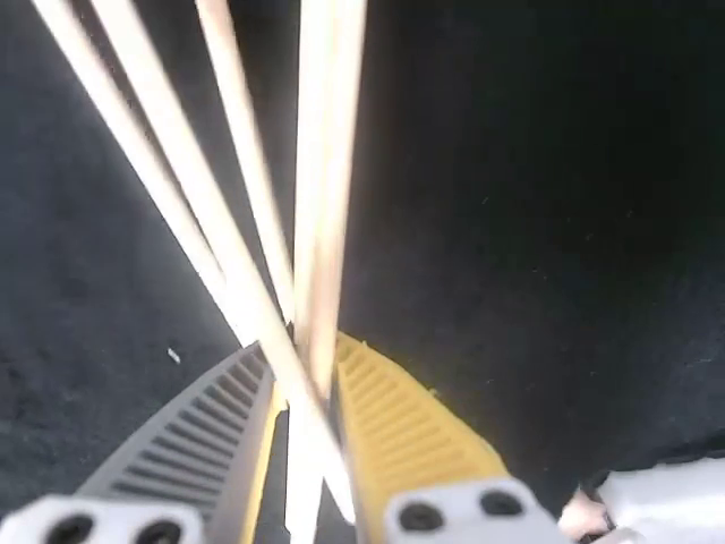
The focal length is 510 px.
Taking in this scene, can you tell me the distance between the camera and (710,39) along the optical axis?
0.119m

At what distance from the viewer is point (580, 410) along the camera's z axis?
16.4cm

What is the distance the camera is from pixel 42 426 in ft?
0.547

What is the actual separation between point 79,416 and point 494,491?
14.0 centimetres

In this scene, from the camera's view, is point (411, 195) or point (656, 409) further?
point (656, 409)

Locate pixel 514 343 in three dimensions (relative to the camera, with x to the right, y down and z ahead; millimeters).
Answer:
(49, 23, 153)

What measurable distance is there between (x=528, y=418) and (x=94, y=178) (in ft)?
0.477

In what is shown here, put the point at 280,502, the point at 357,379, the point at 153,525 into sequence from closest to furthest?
1. the point at 153,525
2. the point at 357,379
3. the point at 280,502

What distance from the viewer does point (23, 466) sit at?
174 millimetres

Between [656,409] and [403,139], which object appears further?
[656,409]

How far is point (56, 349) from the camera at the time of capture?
15.4 centimetres

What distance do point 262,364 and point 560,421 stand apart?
106 mm

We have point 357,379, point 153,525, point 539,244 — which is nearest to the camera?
point 153,525

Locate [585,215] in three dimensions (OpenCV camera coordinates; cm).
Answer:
(6.2, -1.3, 13.7)

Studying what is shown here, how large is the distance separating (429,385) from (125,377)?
0.306 feet

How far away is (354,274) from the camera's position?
0.144 m

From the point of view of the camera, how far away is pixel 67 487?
0.582 feet

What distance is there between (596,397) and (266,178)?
121 mm

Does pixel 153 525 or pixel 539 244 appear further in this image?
pixel 539 244

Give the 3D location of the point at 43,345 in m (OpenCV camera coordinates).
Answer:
(-0.091, 0.024, 0.154)

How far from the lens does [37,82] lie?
0.123m

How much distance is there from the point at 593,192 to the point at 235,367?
0.326 ft

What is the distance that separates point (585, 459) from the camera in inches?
6.80
